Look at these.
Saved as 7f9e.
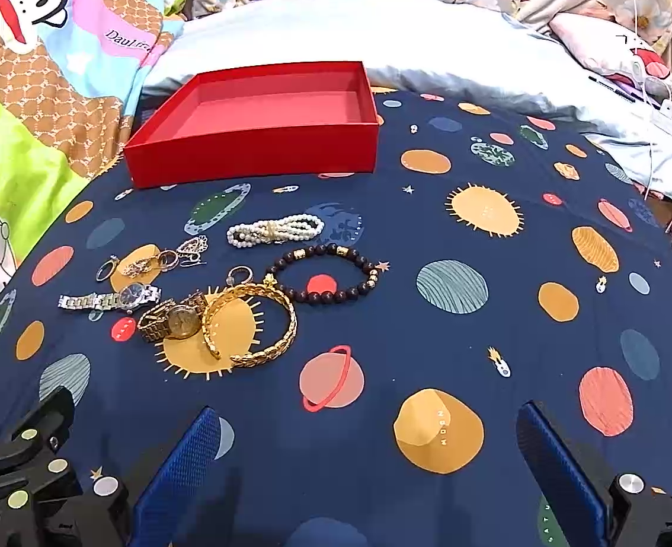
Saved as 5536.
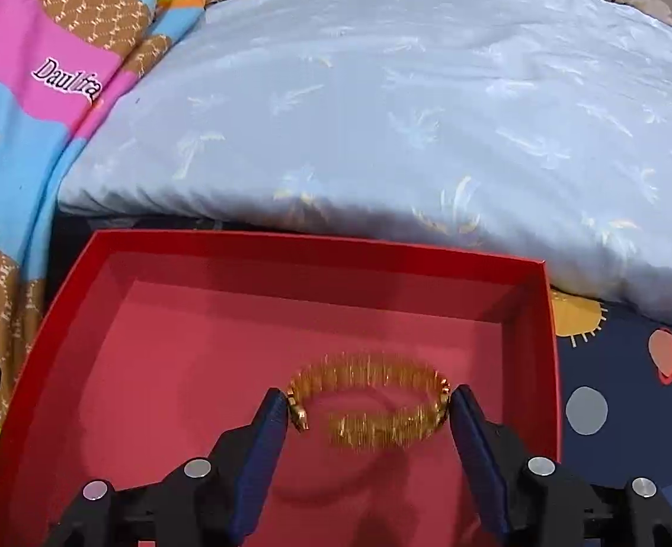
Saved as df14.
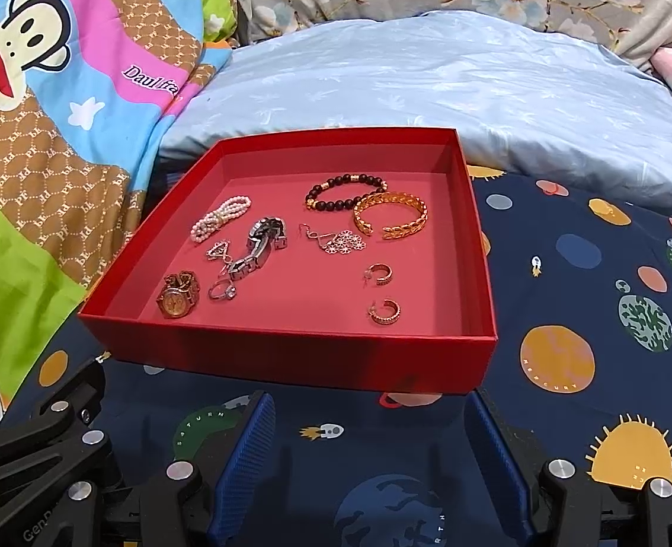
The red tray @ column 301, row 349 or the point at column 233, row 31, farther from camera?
The point at column 233, row 31
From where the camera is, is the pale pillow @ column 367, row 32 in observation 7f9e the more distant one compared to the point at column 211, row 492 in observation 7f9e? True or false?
True
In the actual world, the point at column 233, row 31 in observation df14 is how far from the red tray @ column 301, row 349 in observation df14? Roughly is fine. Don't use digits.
One thousand two millimetres
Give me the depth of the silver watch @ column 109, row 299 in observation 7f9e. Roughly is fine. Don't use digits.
Two hundred twenty-nine millimetres
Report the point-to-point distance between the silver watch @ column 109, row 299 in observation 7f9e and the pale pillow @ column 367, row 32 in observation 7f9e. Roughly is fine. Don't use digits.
Seven hundred twenty millimetres
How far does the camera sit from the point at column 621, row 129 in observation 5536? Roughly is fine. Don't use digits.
Two hundred thirteen millimetres
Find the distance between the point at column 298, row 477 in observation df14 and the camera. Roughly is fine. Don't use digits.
One hundred fifty-five millimetres
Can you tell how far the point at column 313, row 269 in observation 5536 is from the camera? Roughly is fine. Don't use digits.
One hundred sixty-nine millimetres
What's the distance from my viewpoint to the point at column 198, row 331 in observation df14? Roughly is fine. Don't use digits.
One hundred seventy millimetres
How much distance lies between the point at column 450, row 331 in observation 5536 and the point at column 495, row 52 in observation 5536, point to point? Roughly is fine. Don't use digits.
Three hundred three millimetres
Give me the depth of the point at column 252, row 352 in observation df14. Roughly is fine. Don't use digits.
One hundred seventy-four millimetres
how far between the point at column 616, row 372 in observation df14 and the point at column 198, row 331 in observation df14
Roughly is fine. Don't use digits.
Two hundred thirty-six millimetres
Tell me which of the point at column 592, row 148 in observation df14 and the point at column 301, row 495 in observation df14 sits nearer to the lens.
The point at column 301, row 495 in observation df14
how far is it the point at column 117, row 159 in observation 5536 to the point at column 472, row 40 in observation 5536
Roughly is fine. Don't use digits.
Three hundred sixty-four millimetres
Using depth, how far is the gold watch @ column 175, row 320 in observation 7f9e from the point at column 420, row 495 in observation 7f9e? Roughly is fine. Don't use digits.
One hundred sixty-seven millimetres
